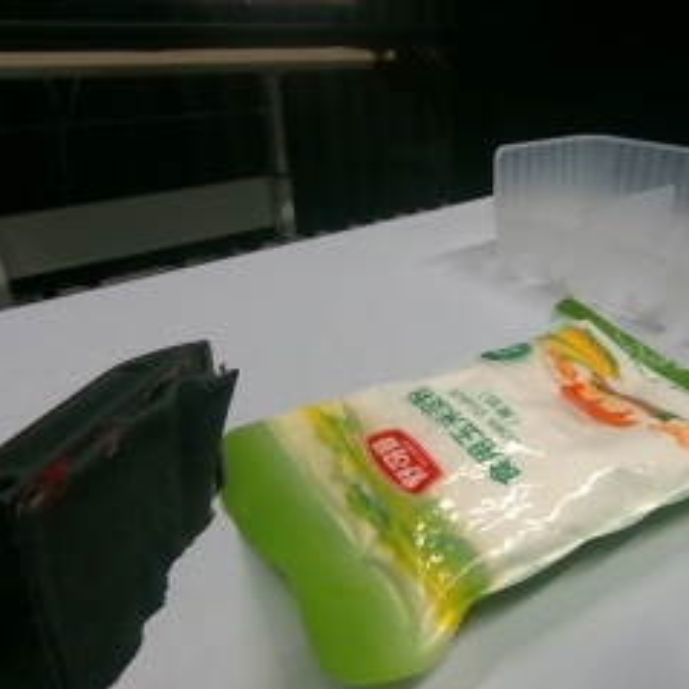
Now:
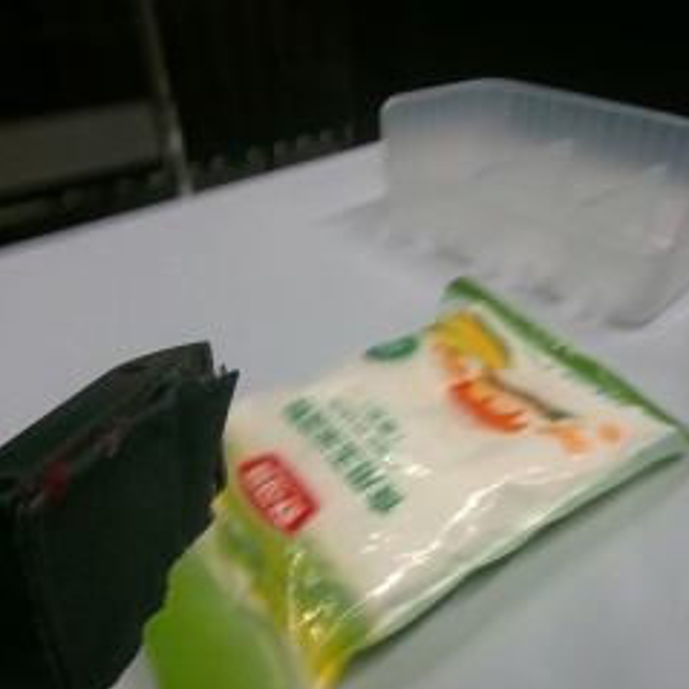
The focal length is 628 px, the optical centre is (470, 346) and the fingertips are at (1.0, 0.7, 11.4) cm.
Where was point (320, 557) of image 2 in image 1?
[443, 516]
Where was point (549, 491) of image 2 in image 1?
[662, 481]
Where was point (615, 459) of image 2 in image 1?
out of view
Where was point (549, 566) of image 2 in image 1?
[666, 552]
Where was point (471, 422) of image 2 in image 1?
[584, 416]
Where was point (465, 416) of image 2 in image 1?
[578, 411]
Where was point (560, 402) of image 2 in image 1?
[670, 407]
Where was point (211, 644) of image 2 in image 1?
[342, 583]
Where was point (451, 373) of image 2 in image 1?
[563, 375]
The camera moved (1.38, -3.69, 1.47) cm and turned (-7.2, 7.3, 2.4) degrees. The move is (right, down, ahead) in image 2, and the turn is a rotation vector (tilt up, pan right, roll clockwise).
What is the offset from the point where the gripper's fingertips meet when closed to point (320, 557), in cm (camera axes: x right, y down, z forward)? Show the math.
Same point in image 1: (443, 516)
Lens distortion: small
Corrected for the turn = (443, 516) rotated by (7.2, -7.3, -2.4) degrees = (369, 438)
Disparity in y = 438 - 557 = -119 px
Pixels from centre = 438 - 346 = 92 px
Depth = (focal length * move down - pixels from centre * move ahead) / disparity = (628 * (-3.69) - 92 * 1.47) / (-119) = (-2317.32 - 135.24) / (-119) = -2452.56 / (-119) = 20.6 cm
Right of the camera = (x - centre x) * depth / focal length = (320 - 470) * 20.6 / 628 = -4.9 cm
Down from the camera = (y - centre y) * depth / focal length = (557 - 346) * 20.6 / 628 = 6.9 cm
From the fingertips = (right, down, depth) - fingertips = (-4.9, 6.9, 20.6) - (1.0, 0.7, 11.4) = (-5.9, 6.2, 9.2) cm
Between the fingers? no
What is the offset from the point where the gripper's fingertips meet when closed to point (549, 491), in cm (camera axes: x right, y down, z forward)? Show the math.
Same point in image 1: (662, 481)
Lens distortion: small
Corrected for the turn = (662, 481) rotated by (7.2, -7.3, -2.4) degrees = (578, 391)
Disparity in y = 391 - 491 = -100 px
Pixels from centre = 391 - 346 = 45 px
Depth = (focal length * move down - pixels from centre * move ahead) / disparity = (628 * (-3.69) - 45 * 1.47) / (-100) = (-2317.32 - 66.15) / (-100) = -2383.47 / (-100) = 23.8 cm
Right of the camera = (x - centre x) * depth / focal length = (549 - 470) * 23.8 / 628 = 3.0 cm
Down from the camera = (y - centre y) * depth / focal length = (491 - 346) * 23.8 / 628 = 5.5 cm
From the fingertips = (right, down, depth) - fingertips = (3.0, 5.5, 23.8) - (1.0, 0.7, 11.4) = (2.0, 4.8, 12.4) cm
Between the fingers? no
